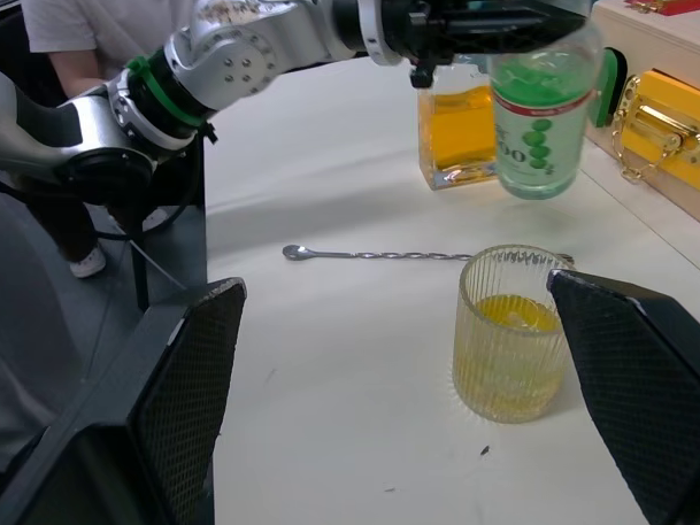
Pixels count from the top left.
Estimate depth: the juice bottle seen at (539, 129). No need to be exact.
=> Approx. 30 cm
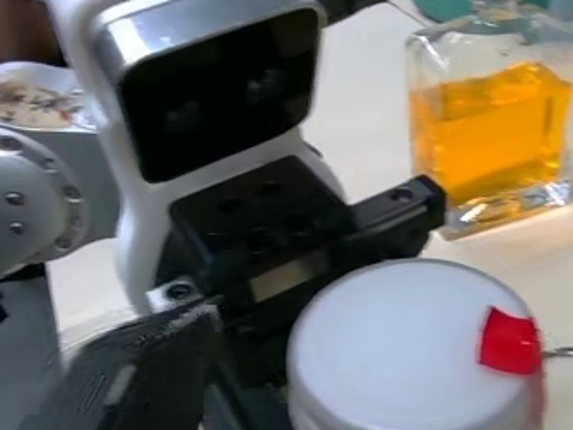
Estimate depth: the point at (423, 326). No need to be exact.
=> Approx. 10 cm
